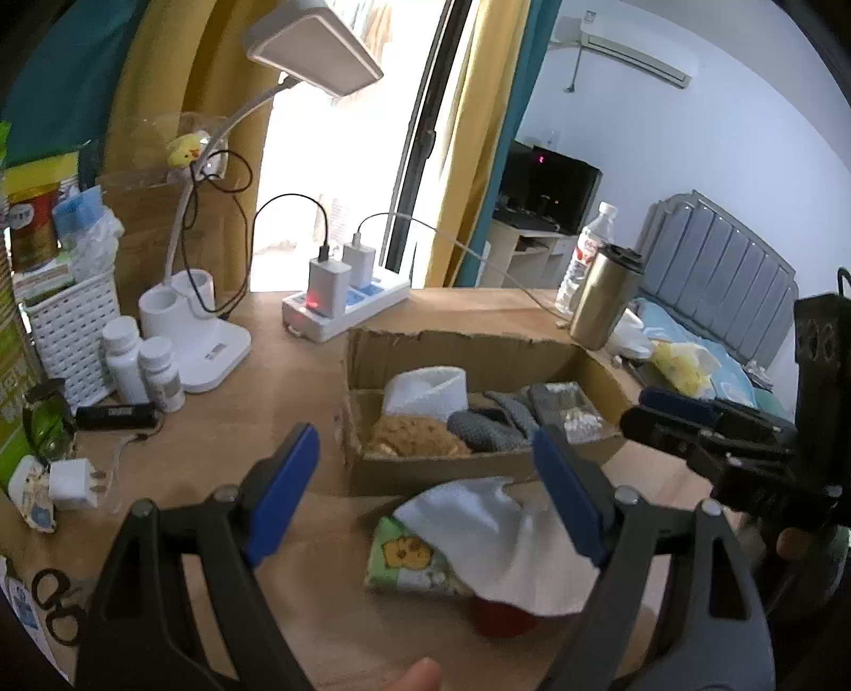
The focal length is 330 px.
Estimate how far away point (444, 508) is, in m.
0.194
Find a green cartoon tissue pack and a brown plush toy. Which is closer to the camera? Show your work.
Green cartoon tissue pack: at (410, 558), depth ≈ 16.3 cm
Brown plush toy: at (413, 434), depth ≈ 21.4 cm
Depths: 16.3 < 21.4
Answer: green cartoon tissue pack
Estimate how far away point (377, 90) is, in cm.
122.5
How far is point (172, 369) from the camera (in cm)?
20.7
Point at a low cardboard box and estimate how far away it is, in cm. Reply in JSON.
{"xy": [463, 351], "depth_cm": 30.7}
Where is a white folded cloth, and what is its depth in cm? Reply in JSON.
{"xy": [426, 383], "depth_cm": 26.1}
